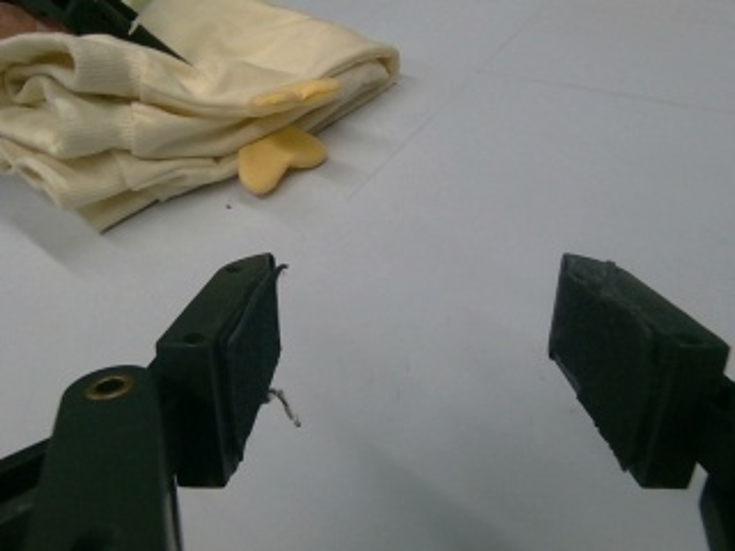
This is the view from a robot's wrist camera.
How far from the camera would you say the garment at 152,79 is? 23.4 cm
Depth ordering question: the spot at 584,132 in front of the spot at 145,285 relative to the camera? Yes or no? no
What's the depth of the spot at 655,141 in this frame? 24.5 cm
